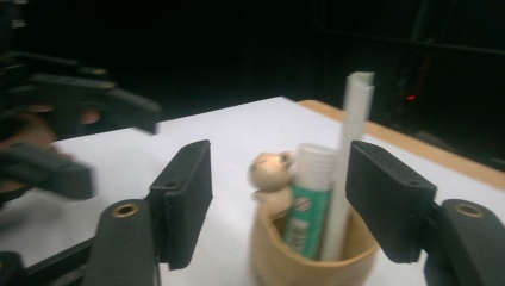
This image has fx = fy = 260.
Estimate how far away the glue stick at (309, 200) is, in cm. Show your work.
Physical size ≈ 2.1 cm
Opposite edges: (293, 198), (326, 204)
Apparent size = √((326 − 293)² + (204 − 198)²) = 34 px
Distance = focal length × physical size / apparent size = 260 × 2.1 / 34 = 16.1 cm
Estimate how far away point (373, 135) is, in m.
0.47
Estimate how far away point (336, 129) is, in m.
0.45
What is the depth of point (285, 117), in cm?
48.8
